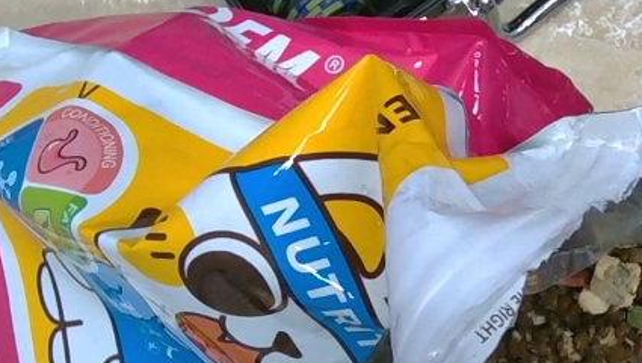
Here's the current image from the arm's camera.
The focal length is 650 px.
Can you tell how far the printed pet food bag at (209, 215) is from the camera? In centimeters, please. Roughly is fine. 14 cm
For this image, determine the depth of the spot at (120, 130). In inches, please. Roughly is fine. 6 in
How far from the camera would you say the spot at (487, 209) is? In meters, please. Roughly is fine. 0.11 m
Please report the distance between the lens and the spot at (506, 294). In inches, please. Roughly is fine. 4 in
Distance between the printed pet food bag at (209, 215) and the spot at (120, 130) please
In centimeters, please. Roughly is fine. 4 cm
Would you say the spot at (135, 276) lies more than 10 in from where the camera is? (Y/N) N
